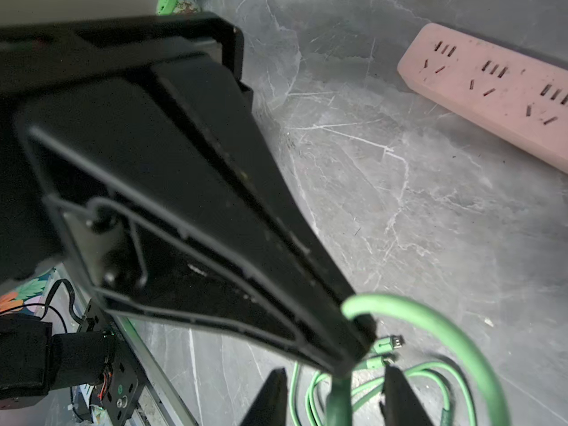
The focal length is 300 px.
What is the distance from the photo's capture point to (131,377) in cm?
41.8

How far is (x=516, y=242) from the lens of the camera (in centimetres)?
18.3

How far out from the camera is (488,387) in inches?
2.58

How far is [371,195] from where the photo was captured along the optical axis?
0.261 meters

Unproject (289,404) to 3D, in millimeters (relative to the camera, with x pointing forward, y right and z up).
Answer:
(269, 7, -158)

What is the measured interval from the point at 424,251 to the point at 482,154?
0.080 meters

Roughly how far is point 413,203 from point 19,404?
0.486m

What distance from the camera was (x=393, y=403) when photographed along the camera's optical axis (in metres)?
0.075

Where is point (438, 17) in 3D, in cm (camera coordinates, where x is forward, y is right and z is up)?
(25.2, 13.8, 16.3)

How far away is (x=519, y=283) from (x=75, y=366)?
49.7cm

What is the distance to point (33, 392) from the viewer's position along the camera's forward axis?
0.388 m

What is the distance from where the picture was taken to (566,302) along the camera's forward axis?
16.0 centimetres

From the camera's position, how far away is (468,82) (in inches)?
7.75

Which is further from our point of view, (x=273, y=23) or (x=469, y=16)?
(x=273, y=23)

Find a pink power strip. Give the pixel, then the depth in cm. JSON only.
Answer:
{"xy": [533, 104], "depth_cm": 16.7}

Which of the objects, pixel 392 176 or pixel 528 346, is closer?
pixel 528 346

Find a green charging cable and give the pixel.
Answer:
[440, 323]

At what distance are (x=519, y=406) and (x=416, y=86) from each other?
220mm
